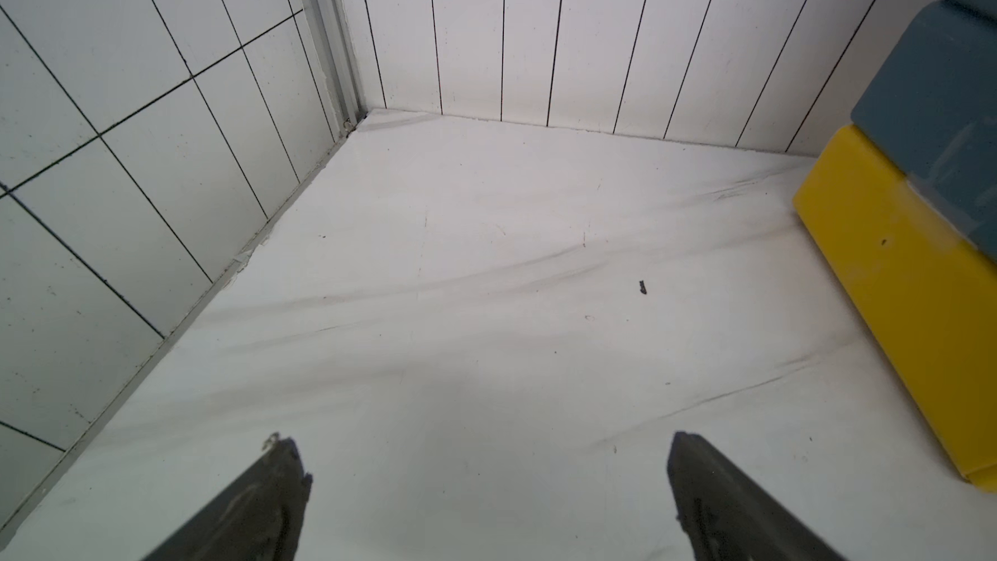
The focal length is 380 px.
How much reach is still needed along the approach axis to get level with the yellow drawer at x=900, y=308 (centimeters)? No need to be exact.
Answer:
12 centimeters
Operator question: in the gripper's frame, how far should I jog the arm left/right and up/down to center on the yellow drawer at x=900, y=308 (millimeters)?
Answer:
right: 249 millimeters, then down: 46 millimeters
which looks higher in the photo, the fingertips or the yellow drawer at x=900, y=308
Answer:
the yellow drawer at x=900, y=308
